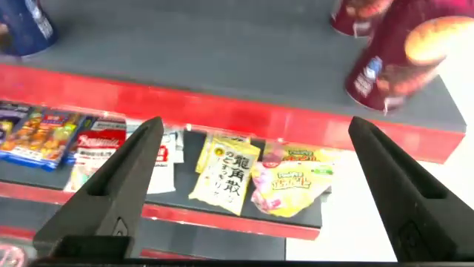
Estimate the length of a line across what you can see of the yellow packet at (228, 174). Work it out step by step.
True span ≈ 11.8 cm
Edge pixels: (206, 166), (248, 181)
Span in the image = √((248 - 206)² + (181 - 166)²) = 45 px
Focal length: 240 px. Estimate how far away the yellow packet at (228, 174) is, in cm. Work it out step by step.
Depth = focal length · true span / span in the image = 240 · 11.8 / 45 = 62.9 cm
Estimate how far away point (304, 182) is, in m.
0.514
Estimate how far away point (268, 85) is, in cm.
24.5
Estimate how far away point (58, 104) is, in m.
0.246
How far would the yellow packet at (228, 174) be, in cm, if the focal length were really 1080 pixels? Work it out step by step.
Depth = focal length · true span / span in the image = 1080 · 11.8 / 45 = 283.2 cm
